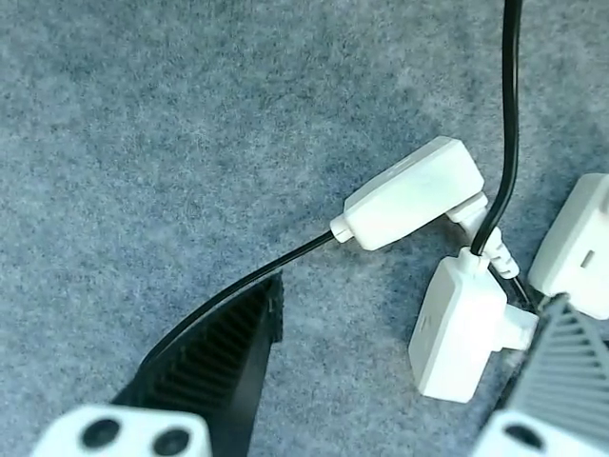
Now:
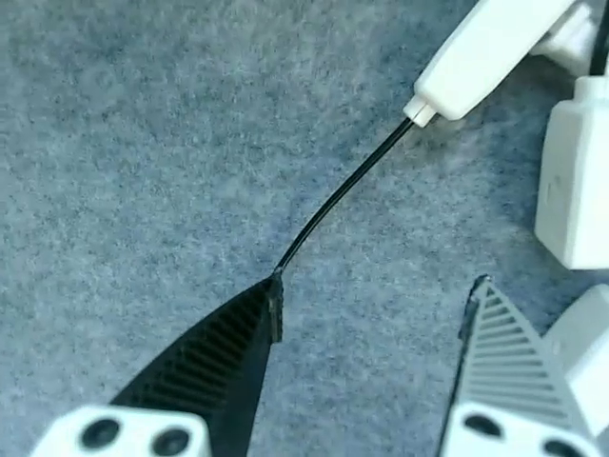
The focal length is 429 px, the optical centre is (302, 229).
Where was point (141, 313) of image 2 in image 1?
[40, 323]
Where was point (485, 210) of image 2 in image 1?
[375, 318]
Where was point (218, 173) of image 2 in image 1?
[153, 217]
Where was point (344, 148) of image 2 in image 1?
[274, 231]
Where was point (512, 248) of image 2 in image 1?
[388, 354]
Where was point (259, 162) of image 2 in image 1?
[194, 219]
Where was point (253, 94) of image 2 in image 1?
[205, 158]
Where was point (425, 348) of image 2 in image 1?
[298, 418]
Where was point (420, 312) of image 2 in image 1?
[301, 387]
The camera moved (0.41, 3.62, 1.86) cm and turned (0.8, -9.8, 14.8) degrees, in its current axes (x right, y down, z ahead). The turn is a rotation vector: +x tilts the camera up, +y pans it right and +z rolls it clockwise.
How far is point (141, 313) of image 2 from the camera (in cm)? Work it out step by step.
In image 1: (40, 323)
Lens distortion: small
Without the rotation = (40, 323) rotated by (-0.8, 9.8, -14.8) degrees = (160, 372)
Parallax in y = 372 - 313 = 59 px
Pixels from centre = 372 - 229 = 143 px
Depth = (focal length × move down - pixels from centre × move ahead) / parallax = (429 × 3.62 - 143 × 1.86) / 59 = (1552.98 - 265.98) / 59 = 1287 / 59 = 21.8 cm
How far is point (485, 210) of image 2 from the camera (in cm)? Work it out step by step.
In image 1: (375, 318)
Lens distortion: small
Without the rotation = (375, 318) rotated by (-0.8, 9.8, -14.8) degrees = (476, 296)
Parallax in y = 296 - 210 = 86 px
Pixels from centre = 296 - 229 = 67 px
Depth = (focal length × move down - pixels from centre × move ahead) / parallax = (429 × 3.62 - 67 × 1.86) / 86 = (1552.98 - 124.62) / 86 = 1428.36 / 86 = 16.6 cm
